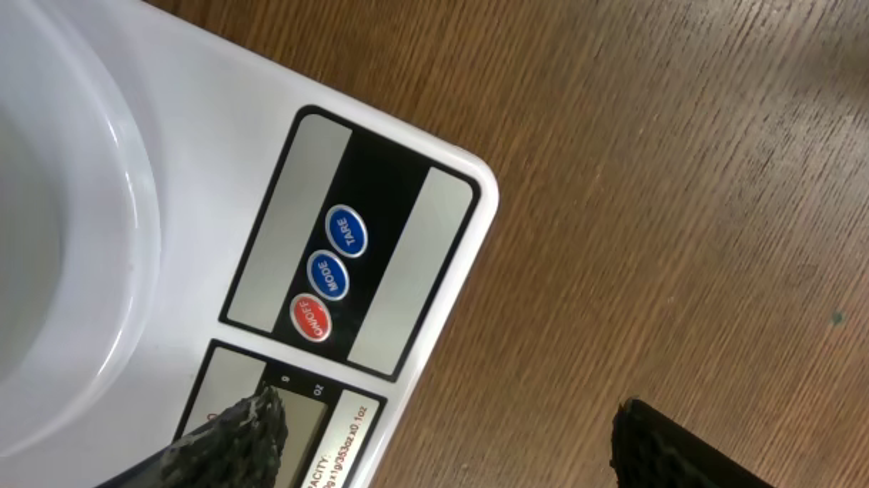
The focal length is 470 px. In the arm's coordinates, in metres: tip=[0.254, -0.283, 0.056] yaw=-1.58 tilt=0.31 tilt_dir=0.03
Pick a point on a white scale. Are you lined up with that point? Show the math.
White scale: pixel (308, 213)
Going straight down, the gripper lands at: (457, 328)
Error right in the picture ≈ -0.042 m
Error up in the picture ≈ 0.040 m
Picture right, in the arm's axes = (cos(yaw), sin(yaw)) = (cos(-1.58), sin(-1.58)) = (-0.009, -1.000)
Picture up, in the arm's axes = (-sin(yaw), cos(yaw)) = (1.000, -0.009)
Move = error right × picture right + error up × picture up = -0.042 × (-0.009, -1.000) + 0.040 × (1.000, -0.009) = (0.040, 0.042) m
Goal = tip + move = (0.254, -0.283) + (0.040, 0.042) = (0.294, -0.241) m
Length of the move = √(0.040² + 0.042²) = 0.058 m
Lined up (within 0.02 m)? 0.058 ≥ 0.02, so no
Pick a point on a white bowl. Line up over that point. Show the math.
White bowl: pixel (77, 186)
Going straight down, the gripper lands at: (457, 328)
Error right in the picture ≈ -0.091 m
Error up in the picture ≈ 0.047 m
Picture right, in the arm's axes = (cos(yaw), sin(yaw)) = (cos(-1.58), sin(-1.58)) = (-0.009, -1.000)
Picture up, in the arm's axes = (-sin(yaw), cos(yaw)) = (1.000, -0.009)
Move = error right × picture right + error up × picture up = -0.091 × (-0.009, -1.000) + 0.047 × (1.000, -0.009) = (0.048, 0.091) m
Goal = tip + move = (0.254, -0.283) + (0.048, 0.091) = (0.302, -0.192) m
Length of the move = √(0.048² + 0.091²) = 0.103 m
Lined up before moving (within 0.02 m)? 0.103 ≥ 0.02, so no
